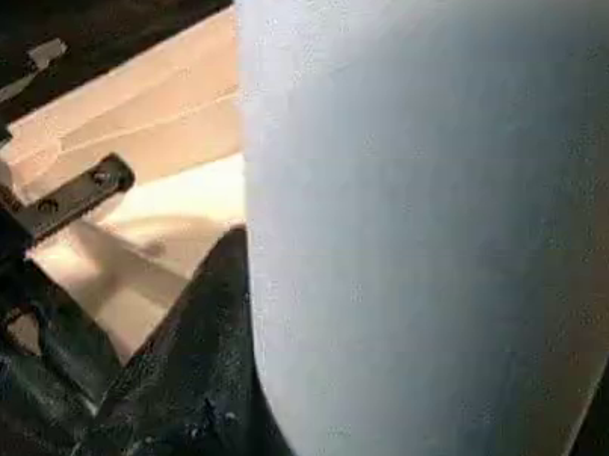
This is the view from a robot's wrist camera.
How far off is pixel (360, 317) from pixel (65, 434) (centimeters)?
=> 20.0
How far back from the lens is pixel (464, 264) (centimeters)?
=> 5.1
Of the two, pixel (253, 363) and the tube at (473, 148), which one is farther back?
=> pixel (253, 363)
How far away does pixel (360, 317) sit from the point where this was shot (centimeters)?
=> 5.7
